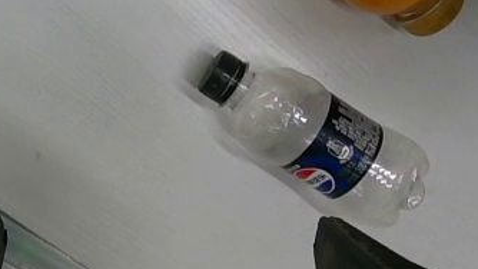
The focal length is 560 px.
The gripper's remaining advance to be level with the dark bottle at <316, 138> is 5.6 inches.
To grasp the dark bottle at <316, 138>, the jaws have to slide right.
